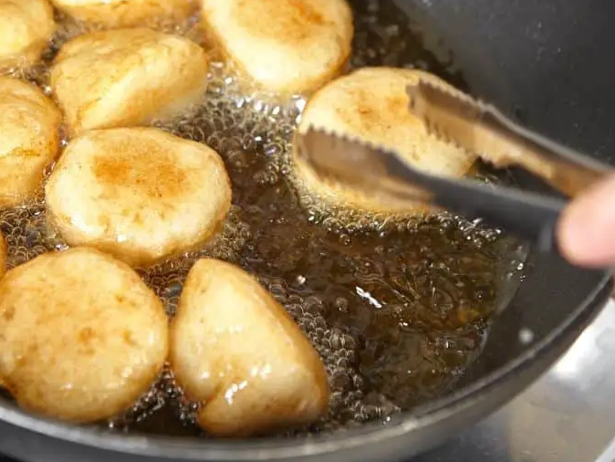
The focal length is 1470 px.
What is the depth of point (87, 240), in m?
0.53
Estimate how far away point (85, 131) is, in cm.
55.9
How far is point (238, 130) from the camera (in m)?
0.58
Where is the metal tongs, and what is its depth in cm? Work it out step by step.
Position in the image: (460, 193)
Edge pixels: (296, 141), (594, 182)
Size in pixels = sqrt((594 - 296)**2 + (182 - 141)**2) = 301 px
Actual size ~ 9.3 cm
Distance = focal length * actual size / size in pixels = 1470 * 9.3 / 301 = 45.4 cm
